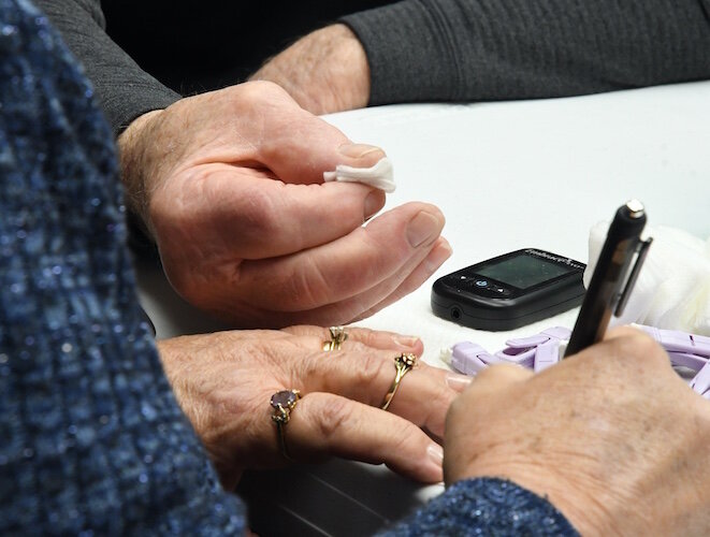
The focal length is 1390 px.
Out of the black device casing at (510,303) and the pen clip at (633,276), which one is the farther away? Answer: black device casing
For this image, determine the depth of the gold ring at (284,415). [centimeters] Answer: 58.3
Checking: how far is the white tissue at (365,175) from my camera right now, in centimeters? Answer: 65.2
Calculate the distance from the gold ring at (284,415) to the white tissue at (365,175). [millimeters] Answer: 131
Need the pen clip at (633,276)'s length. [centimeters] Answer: 3.1
